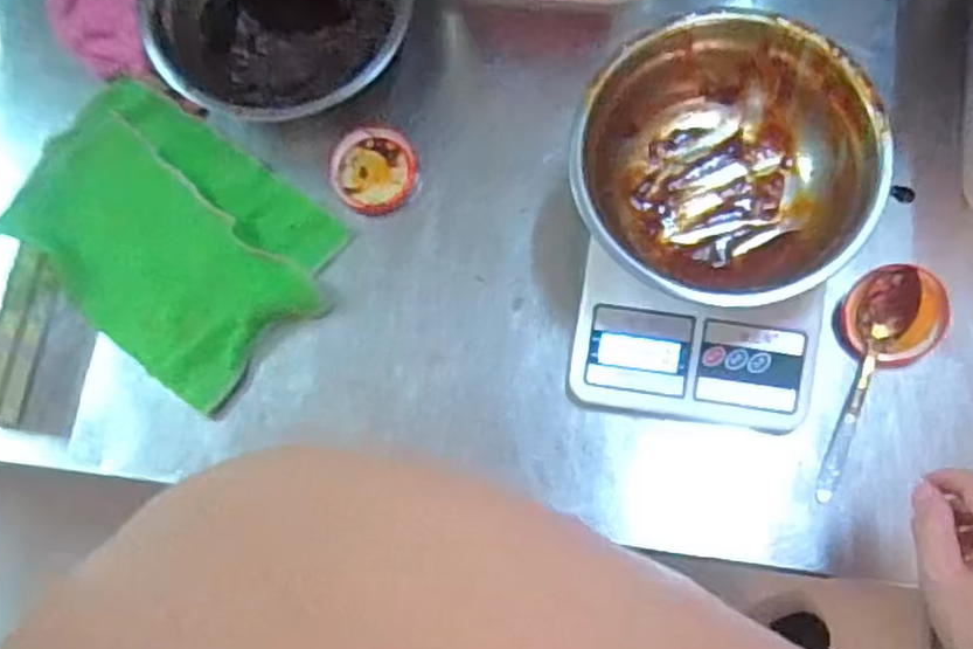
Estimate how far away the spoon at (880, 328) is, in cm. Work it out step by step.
Edge pixels: (888, 267), (830, 500)
Real size across the view ≈ 15.8 cm
Apparent size = √((888 − 830)² + (500 − 267)²) = 240 px
Focal length ≈ 780 px
Depth = focal length × real size / apparent size = 780 × 15.8 / 240 = 51.4 cm
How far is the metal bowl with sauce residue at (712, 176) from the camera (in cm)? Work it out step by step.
Edge pixels: (569, 158), (892, 158)
Real size across the view ≈ 20.6 cm
Apparent size = 892 − 569 = 323 px
Depth = focal length × real size / apparent size = 780 × 20.6 / 323 = 49.7 cm
